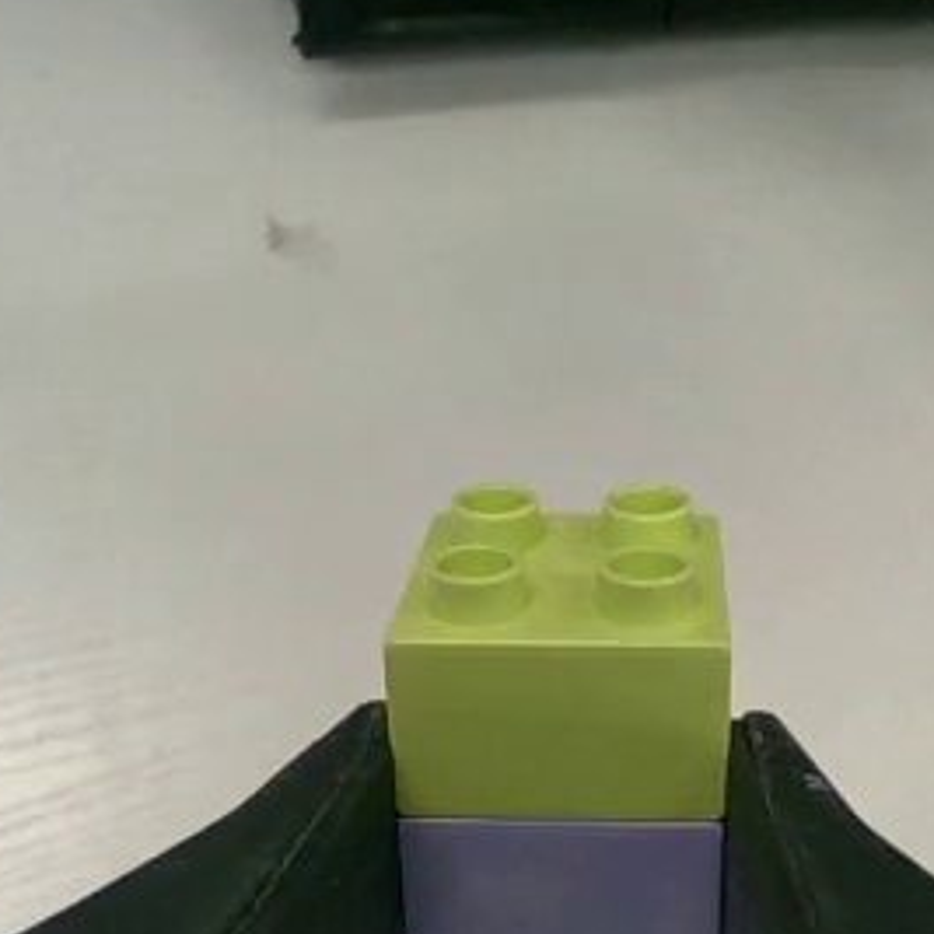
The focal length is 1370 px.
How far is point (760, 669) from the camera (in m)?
0.399
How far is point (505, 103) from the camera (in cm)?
44.9
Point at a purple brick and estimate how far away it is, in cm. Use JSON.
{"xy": [505, 897], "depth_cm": 13.4}
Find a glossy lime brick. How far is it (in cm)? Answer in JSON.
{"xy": [554, 641], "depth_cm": 12.0}
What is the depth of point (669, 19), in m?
0.444
